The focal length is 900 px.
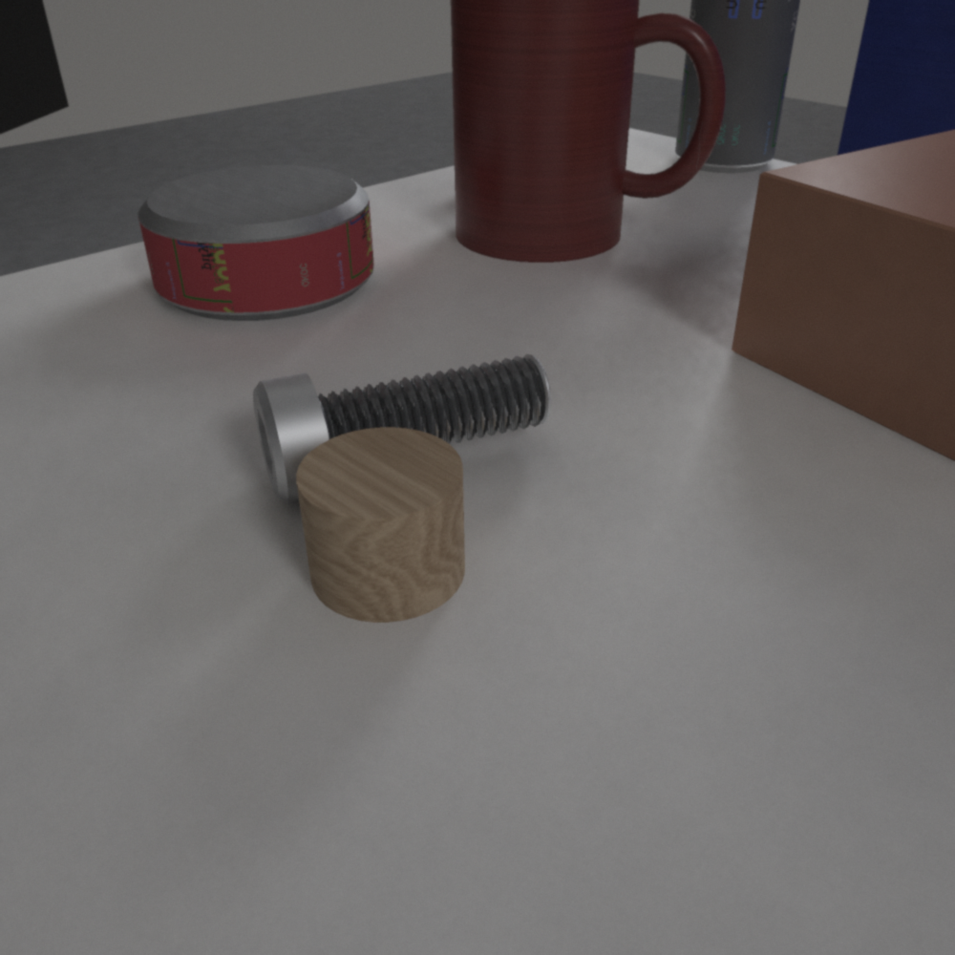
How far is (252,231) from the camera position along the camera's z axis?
30.5 centimetres

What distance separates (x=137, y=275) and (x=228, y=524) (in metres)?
0.185

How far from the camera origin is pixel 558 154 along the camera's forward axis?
1.137 feet

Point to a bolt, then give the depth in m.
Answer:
(396,406), 0.225 m

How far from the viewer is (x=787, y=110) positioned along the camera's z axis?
4.664 metres

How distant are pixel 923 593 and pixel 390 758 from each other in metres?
0.122

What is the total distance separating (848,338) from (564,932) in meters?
0.189

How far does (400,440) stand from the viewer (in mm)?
201

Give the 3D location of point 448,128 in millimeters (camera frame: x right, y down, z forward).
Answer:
(-142, -1707, 4397)

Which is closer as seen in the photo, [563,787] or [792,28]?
[563,787]

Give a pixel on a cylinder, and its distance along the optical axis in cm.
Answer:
[383, 522], 17.8 cm

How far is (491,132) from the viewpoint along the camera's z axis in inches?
13.71

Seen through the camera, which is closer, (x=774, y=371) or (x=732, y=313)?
(x=774, y=371)

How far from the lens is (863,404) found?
0.261 metres

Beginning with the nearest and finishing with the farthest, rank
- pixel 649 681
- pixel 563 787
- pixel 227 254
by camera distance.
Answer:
pixel 563 787 → pixel 649 681 → pixel 227 254

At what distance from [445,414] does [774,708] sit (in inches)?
4.19

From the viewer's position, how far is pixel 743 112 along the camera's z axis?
1.503 ft

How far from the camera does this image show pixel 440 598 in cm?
19.5

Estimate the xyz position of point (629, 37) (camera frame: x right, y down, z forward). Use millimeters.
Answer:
(58, -166, 340)
